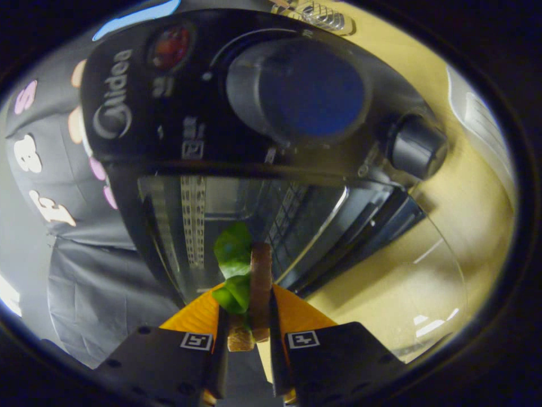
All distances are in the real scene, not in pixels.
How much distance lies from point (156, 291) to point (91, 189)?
0.66m

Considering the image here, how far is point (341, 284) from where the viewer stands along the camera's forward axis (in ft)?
0.64

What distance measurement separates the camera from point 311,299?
23.4 cm

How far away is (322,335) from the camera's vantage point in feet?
0.20

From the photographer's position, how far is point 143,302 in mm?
652

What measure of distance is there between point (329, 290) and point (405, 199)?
16.6cm

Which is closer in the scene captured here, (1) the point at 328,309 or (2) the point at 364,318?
(2) the point at 364,318

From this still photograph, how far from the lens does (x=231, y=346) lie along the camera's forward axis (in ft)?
0.27

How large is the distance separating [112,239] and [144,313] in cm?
49.7

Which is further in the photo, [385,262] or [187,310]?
[385,262]

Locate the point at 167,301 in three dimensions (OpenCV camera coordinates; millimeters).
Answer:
(-513, 574, 706)

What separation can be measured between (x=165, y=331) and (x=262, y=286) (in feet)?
0.23

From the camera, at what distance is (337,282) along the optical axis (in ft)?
0.65

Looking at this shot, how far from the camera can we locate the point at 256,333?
0.09m

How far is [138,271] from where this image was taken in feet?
2.39

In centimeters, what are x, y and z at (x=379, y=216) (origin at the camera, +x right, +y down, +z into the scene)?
(9.0, 1.1, 13.5)

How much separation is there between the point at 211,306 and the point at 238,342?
1.38 inches

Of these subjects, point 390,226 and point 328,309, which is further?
point 328,309

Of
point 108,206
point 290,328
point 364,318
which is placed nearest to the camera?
point 290,328

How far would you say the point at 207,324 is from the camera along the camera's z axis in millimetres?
73

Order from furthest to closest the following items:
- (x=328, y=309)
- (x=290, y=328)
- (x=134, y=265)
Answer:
(x=134, y=265) > (x=328, y=309) > (x=290, y=328)

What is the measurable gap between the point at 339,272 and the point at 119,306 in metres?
1.09

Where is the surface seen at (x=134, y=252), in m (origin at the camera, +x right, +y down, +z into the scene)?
(-0.735, 0.306, 0.773)
